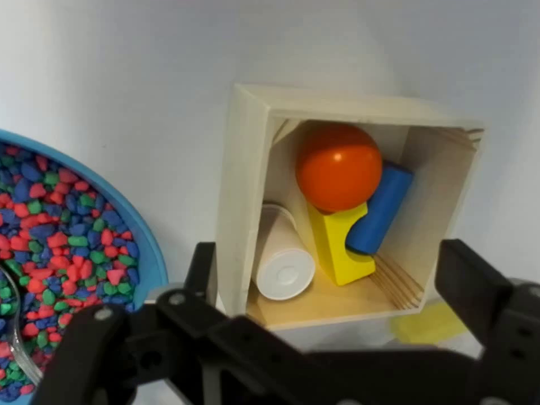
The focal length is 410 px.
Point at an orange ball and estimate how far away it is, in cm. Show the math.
Location: (340, 156)
Edges: (297, 160), (380, 176)
Size in pixels = √((380 - 297)² + (176 - 160)²) = 85 px
Real size ≈ 4.9 cm
Distance = focal length × real size / size in pixels = 410 × 4.9 / 85 = 23.6 cm
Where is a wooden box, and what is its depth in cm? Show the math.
Location: (427, 139)
Edges: (219, 203), (452, 223)
Size in pixels = √((452 - 219)² + (223 - 203)²) = 234 px
Real size ≈ 14.1 cm
Distance = focal length × real size / size in pixels = 410 × 14.1 / 234 = 24.7 cm
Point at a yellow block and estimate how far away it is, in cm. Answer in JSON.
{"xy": [347, 266], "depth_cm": 27.8}
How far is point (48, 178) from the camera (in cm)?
18.8
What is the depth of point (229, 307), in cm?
24.9
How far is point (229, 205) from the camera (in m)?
0.245
